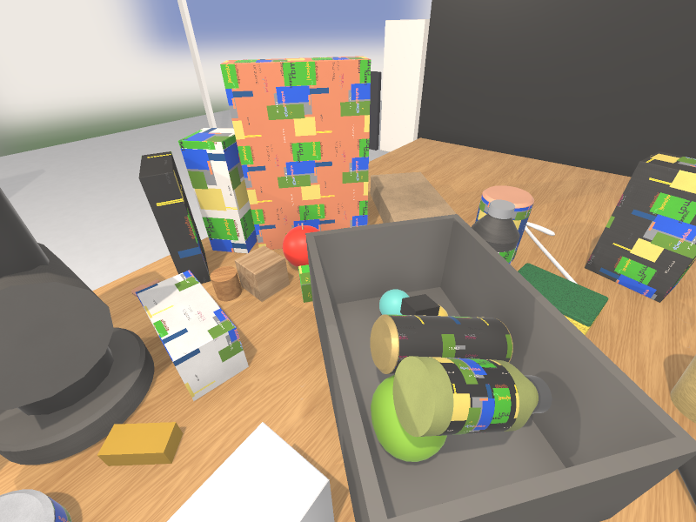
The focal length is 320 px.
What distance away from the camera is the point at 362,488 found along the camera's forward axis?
6.99 inches

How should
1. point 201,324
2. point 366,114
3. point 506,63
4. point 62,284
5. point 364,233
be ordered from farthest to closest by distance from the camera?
1. point 506,63
2. point 366,114
3. point 364,233
4. point 201,324
5. point 62,284

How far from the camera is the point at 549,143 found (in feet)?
2.946

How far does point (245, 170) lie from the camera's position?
492 millimetres

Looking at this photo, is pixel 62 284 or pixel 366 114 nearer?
pixel 62 284

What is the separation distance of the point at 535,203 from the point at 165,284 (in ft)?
2.381

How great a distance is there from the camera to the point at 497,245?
1.386 ft

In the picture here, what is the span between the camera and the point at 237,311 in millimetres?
458

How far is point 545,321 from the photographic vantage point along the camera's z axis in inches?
11.29

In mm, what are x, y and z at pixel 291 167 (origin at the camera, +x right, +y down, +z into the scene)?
(-88, -144, 500)

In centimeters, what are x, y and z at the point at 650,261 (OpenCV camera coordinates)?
(41.8, 0.1, 44.9)

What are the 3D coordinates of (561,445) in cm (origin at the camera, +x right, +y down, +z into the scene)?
(19.0, 16.5, 28.9)

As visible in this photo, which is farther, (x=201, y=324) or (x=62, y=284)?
(x=201, y=324)

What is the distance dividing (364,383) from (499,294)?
176mm

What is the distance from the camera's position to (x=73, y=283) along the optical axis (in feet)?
0.874

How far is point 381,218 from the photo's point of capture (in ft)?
2.188

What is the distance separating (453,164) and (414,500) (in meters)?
0.831

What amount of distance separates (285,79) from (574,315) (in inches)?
18.62

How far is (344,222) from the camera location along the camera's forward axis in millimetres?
570

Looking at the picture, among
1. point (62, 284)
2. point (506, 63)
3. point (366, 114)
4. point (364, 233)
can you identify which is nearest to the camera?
point (62, 284)

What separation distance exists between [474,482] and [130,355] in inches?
14.39

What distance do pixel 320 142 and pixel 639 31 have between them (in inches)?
30.33
